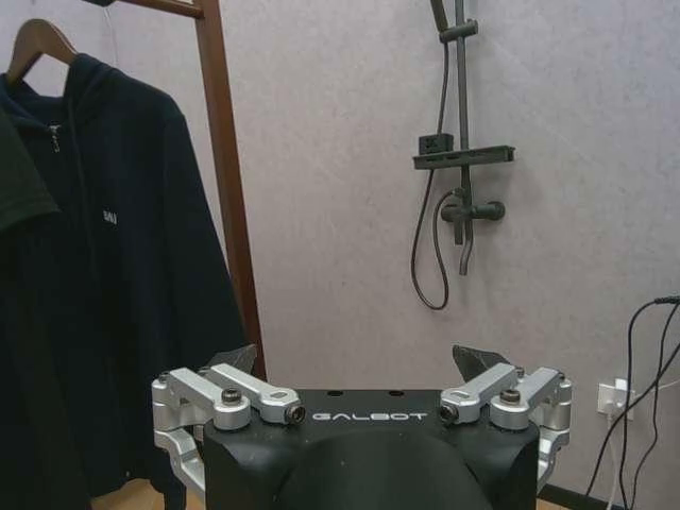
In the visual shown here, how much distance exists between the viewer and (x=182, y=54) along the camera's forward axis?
212.7cm

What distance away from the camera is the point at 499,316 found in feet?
4.362

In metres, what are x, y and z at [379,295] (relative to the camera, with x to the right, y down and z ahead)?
(0.164, 0.143, 1.557)

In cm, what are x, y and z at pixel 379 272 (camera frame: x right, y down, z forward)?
(16.2, 5.5, 153.9)

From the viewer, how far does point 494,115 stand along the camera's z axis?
123.6 centimetres

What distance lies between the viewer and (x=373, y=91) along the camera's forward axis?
4.697 ft

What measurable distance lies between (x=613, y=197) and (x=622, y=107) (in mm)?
229

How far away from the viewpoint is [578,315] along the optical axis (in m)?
1.202

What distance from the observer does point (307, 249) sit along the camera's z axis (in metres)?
1.703

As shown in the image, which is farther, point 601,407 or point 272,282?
point 272,282

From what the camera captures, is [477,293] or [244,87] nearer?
[477,293]

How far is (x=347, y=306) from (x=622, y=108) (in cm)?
107.1

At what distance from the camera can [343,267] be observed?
162.3 centimetres

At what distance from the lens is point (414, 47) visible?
132.9cm

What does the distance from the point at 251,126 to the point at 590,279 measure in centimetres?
137.6

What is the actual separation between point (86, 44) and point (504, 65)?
2.248 metres

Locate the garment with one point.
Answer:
(106, 299)

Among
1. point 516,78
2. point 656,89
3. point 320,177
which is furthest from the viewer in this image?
point 320,177
